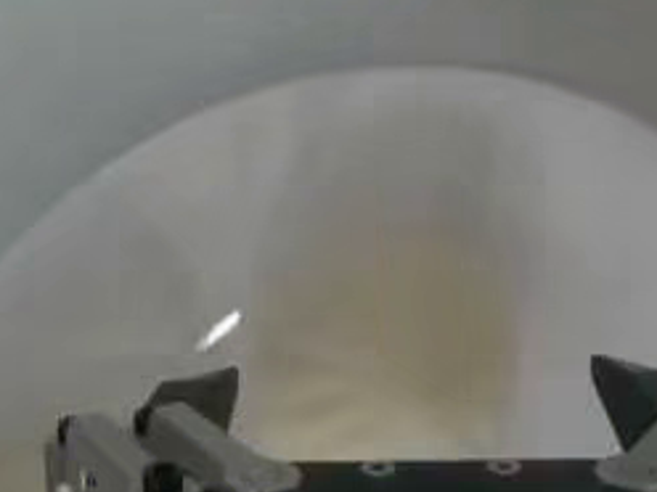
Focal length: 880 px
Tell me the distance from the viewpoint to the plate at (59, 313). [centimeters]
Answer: approximately 24.5 centimeters
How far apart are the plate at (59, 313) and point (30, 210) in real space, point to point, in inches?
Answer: approximately 1.3 inches
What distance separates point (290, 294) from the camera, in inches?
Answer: approximately 10.3 inches
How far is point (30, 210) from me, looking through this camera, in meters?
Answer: approximately 0.257 meters
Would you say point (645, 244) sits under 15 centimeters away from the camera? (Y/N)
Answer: N
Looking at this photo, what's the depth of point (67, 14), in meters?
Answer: approximately 0.254 meters
